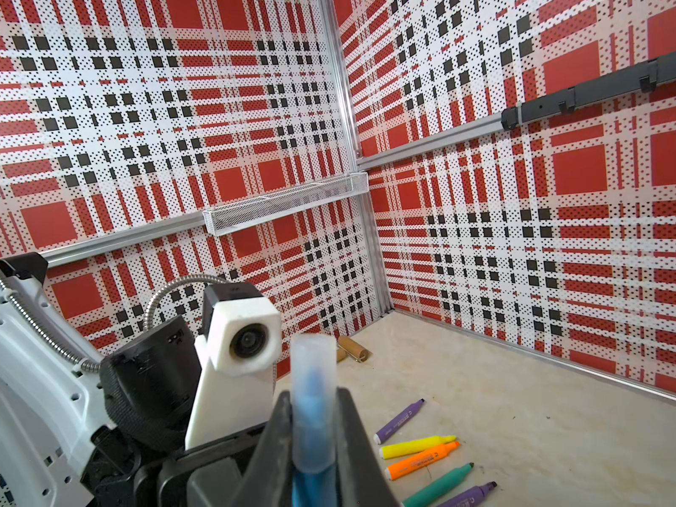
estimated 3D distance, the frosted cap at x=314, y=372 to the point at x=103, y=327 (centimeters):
68.4
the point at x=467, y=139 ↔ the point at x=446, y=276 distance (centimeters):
33.2
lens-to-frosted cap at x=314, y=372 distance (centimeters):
9.0
